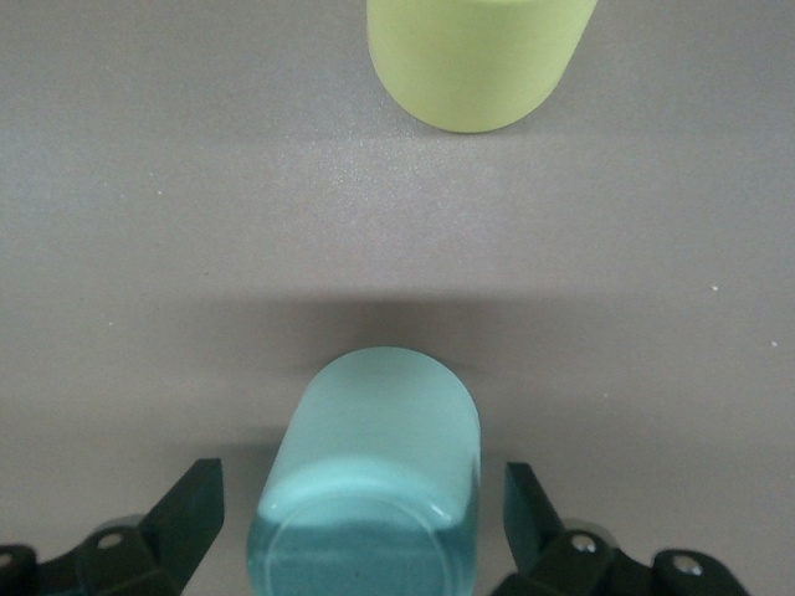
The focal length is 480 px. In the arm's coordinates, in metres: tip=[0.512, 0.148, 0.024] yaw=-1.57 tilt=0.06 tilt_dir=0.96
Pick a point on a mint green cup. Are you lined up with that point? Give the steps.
Mint green cup: at (374, 484)
Spot straight below the gripper: (369, 474)
Error right in the image ≈ 0.007 m
Error up in the image ≈ 0.021 m (measured parallel to the ground, though from here the point appears below the landing spot)
Image right, in the arm's axes = (cos(yaw), sin(yaw)) = (cos(-1.57), sin(-1.57)) = (0.001, -1.000)
Image up, in the arm's axes = (-sin(yaw), cos(yaw)) = (1.000, 0.001)
Move = error right × image right + error up × image up = 0.007 × (0.001, -1.000) + 0.021 × (1.000, 0.001) = (0.021, -0.007) m
Goal = tip + move = (0.512, 0.148) + (0.021, -0.007) = (0.533, 0.141) m
Length of the move = √(0.021² + (-0.007)²) = 0.022 m
Lined up (within 0.02 m)? 0.022 ≥ 0.02, so no
